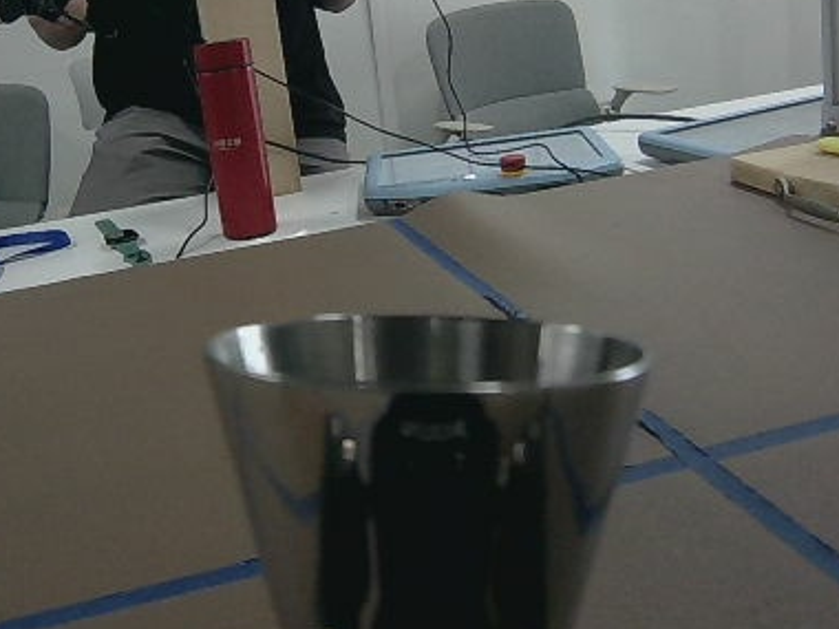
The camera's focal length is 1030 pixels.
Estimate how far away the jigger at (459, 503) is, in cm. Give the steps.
Physical size ≈ 7.2 cm
Endpoints: (246, 503), (606, 503)
Apparent size = 606 − 246 = 360 px
Depth = focal length × physical size ÷ apparent size = 1030 × 7.2 ÷ 360 = 20.6 cm
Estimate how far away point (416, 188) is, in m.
1.177
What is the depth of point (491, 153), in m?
1.289
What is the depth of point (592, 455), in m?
0.198
